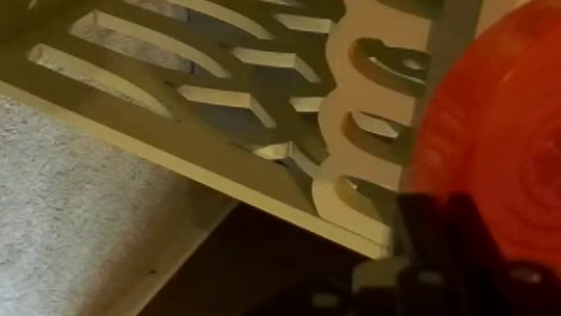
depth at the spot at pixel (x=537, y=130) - 20.9 centimetres
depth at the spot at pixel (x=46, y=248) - 202.0 centimetres
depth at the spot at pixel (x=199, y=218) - 271.7 centimetres
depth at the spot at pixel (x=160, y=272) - 260.0 centimetres
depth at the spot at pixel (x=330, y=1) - 57.5 centimetres
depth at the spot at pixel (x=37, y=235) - 196.7 centimetres
